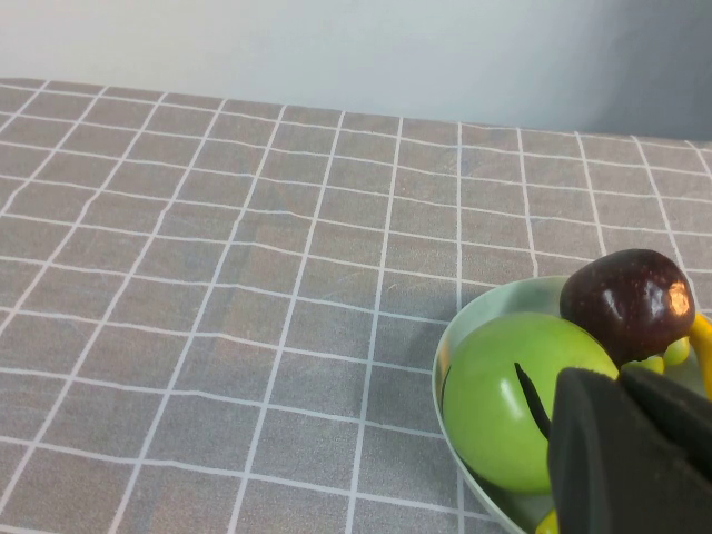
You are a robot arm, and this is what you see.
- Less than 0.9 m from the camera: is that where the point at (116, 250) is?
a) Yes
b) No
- a) Yes
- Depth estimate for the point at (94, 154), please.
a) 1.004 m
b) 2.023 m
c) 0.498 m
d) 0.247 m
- c) 0.498 m
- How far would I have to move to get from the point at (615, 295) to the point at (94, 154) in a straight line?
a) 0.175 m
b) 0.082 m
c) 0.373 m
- c) 0.373 m
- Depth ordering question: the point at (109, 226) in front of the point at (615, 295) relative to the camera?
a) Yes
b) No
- b) No
